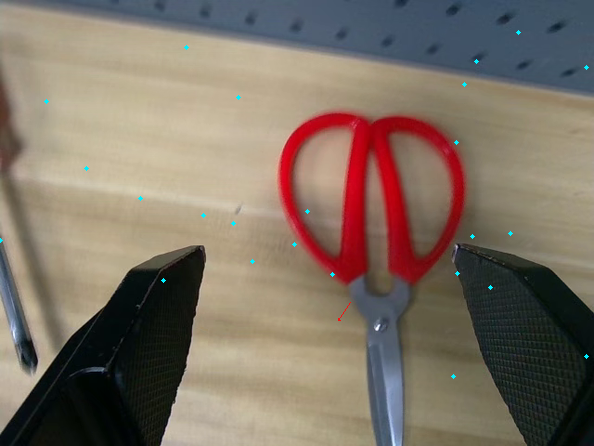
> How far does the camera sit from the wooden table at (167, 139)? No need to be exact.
181 mm.
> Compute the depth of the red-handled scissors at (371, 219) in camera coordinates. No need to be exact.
174 mm.
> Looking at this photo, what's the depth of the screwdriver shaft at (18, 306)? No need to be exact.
154 mm.
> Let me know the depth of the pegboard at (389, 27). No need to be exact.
186 mm.
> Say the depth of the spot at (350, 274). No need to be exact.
164 mm.
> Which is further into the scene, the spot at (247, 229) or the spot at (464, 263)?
The spot at (247, 229).
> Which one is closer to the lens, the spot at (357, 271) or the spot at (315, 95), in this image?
The spot at (357, 271).
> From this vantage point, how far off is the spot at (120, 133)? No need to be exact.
180 mm.
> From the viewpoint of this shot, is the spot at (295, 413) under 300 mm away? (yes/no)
Yes.
